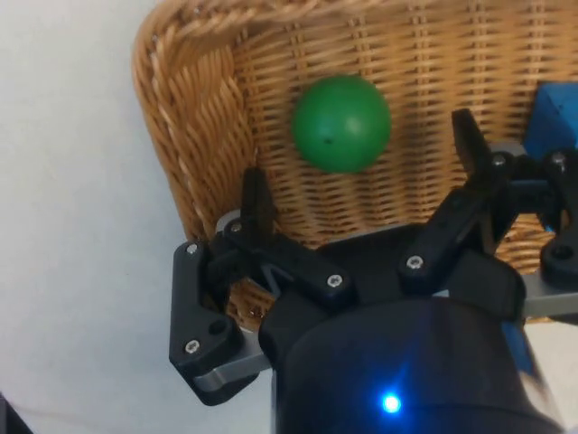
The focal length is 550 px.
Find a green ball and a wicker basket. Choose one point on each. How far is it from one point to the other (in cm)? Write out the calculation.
Green ball: pixel (342, 123), depth ≈ 24.2 cm
Wicker basket: pixel (194, 136), depth ≈ 23.7 cm
Gap in the image plane ≈ 6.5 cm
Depth gap = 24.2 − 23.7 = 0.5 cm
Total distance = √(gap in the image plane² + depth gap²) = √(6.5² + 0.5²) = 6.5 cm
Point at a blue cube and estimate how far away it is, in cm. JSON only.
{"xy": [553, 118], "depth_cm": 24.3}
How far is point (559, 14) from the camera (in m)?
0.241
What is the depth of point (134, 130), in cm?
30.0
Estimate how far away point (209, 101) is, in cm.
24.6
